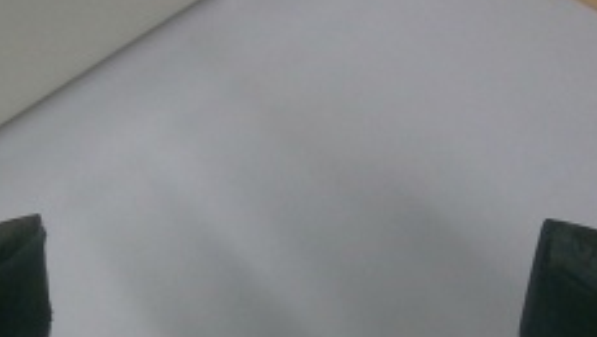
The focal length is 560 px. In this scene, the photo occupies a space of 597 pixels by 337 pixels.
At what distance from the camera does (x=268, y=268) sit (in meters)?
0.213

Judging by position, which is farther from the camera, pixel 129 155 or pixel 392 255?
pixel 129 155

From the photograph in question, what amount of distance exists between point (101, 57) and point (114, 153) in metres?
0.050

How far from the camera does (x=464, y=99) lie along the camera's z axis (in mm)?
259

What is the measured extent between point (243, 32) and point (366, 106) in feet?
0.238

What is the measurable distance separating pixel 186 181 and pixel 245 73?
6.3 centimetres

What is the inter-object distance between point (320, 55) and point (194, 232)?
0.107 m

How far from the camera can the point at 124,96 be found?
0.255 metres

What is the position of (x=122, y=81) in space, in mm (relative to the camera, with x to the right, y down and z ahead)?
(-83, -41, 260)

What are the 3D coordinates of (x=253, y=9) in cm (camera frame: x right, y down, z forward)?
(-2.3, -7.9, 28.6)

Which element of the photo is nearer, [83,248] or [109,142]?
[83,248]

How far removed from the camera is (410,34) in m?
0.279

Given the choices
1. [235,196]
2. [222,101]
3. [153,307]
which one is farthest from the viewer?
[222,101]

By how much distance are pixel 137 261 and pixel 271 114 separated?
88 mm

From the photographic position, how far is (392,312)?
0.206 metres

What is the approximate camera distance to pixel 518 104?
0.846ft

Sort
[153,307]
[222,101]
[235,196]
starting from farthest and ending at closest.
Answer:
[222,101], [235,196], [153,307]

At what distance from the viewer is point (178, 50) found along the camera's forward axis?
10.66 inches

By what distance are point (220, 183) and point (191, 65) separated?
0.067m

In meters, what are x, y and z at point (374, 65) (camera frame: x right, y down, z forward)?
(0.034, -0.047, 0.268)

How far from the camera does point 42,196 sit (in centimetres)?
22.6

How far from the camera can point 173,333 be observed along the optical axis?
0.648 ft

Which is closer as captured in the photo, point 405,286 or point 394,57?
point 405,286
